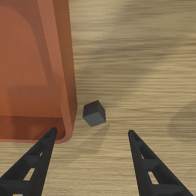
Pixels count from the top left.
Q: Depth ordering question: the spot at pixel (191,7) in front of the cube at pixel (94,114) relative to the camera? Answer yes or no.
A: Yes
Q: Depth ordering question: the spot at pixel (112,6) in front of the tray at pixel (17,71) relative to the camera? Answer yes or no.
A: Yes
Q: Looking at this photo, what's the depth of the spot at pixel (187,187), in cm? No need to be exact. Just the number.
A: 31
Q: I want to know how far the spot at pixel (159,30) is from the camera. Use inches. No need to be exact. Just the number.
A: 3
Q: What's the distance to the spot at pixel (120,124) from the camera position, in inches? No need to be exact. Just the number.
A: 6
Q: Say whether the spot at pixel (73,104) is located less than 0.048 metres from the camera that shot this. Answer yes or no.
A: No
